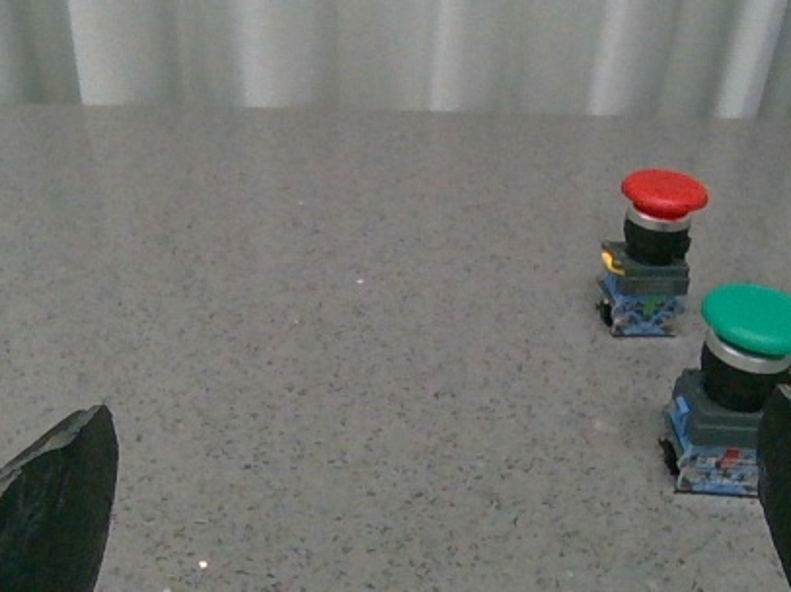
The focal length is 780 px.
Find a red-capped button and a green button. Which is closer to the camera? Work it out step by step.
Red-capped button: pixel (667, 195), depth ≈ 34.8 cm
Green button: pixel (766, 322), depth ≈ 26.1 cm
Comparison: 26.1 < 34.8
Answer: green button
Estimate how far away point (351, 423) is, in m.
0.326
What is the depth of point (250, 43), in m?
0.657
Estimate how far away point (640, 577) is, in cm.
26.2
